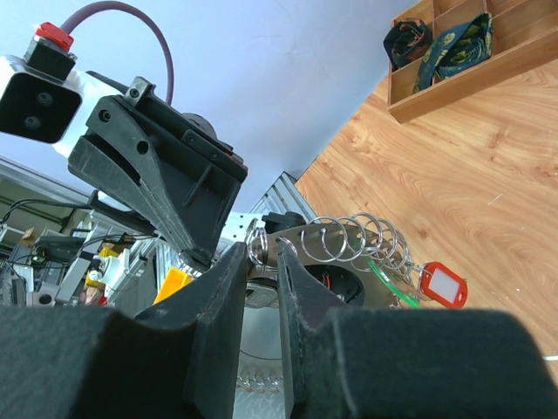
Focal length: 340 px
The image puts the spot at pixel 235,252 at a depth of 13.1 cm.
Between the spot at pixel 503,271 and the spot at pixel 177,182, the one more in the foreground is the spot at pixel 177,182.
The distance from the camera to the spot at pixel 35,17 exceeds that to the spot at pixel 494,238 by 11.4 cm.
